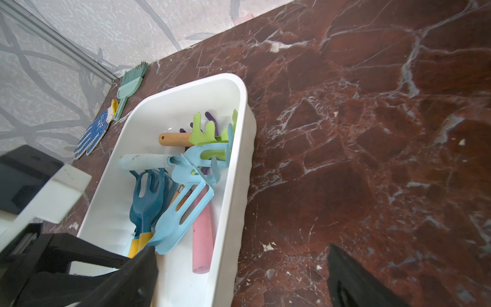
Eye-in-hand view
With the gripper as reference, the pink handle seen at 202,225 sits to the left.
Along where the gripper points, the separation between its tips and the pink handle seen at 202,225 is 9.3 cm.
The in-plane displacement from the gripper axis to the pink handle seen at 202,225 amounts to 4.9 cm left and 8.2 cm down.
